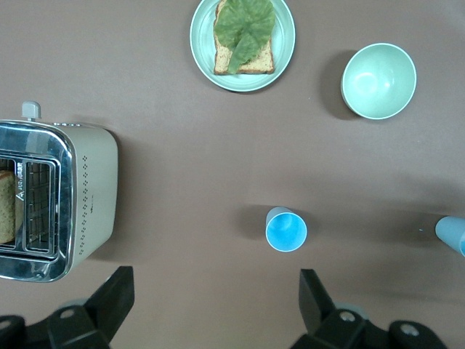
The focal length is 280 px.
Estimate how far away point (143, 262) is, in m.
0.627
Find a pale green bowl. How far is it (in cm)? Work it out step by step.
Pixel: (378, 83)
Opposite edges: (378, 43), (378, 118)
Span in pixels = 118 − 43 = 75 px
Real span ≈ 13.6 cm
Distance from the camera = focal length × real span ÷ span in pixels = 280 × 13.6 ÷ 75 = 50.8 cm
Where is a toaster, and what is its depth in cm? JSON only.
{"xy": [59, 166], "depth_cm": 41.2}
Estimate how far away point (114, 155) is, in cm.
55.7
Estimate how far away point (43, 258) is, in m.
0.439
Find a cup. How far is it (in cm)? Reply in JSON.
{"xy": [286, 229], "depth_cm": 58.7}
